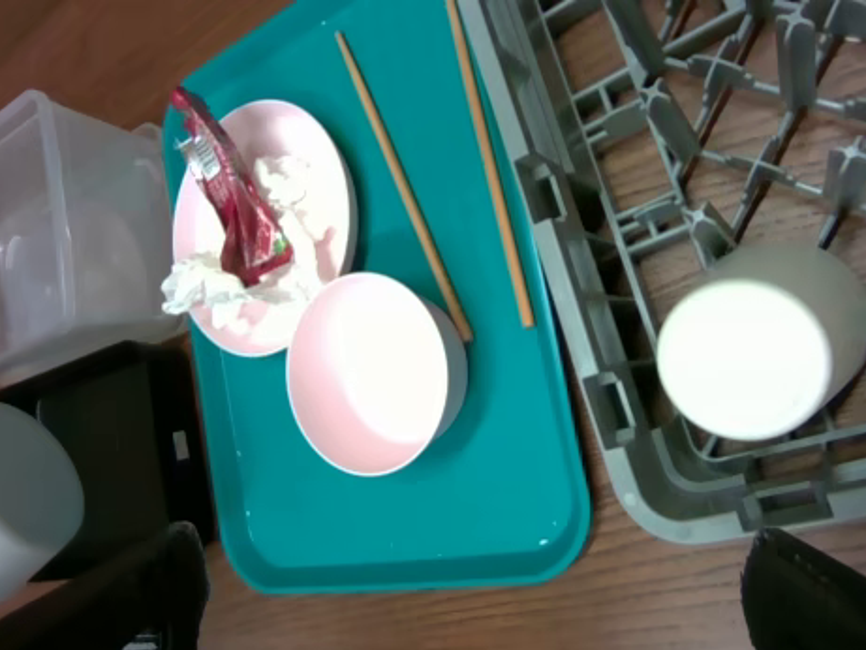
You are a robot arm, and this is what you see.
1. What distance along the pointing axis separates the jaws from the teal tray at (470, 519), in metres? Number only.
0.231
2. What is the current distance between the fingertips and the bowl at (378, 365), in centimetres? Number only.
31.7
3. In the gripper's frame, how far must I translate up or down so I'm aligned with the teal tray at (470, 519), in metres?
down by 0.194
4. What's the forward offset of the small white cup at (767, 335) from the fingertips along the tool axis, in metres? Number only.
0.110
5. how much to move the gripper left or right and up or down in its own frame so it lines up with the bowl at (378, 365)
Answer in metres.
left by 0.064 / down by 0.115
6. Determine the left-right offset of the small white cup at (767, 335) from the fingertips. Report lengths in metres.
right by 0.096
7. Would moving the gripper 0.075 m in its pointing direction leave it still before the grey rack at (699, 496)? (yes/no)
yes
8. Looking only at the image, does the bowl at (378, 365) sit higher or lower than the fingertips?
higher
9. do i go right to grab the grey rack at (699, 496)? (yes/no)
yes
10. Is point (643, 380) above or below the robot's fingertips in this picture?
above
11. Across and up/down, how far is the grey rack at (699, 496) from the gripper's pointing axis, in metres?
right by 0.092 / down by 0.092
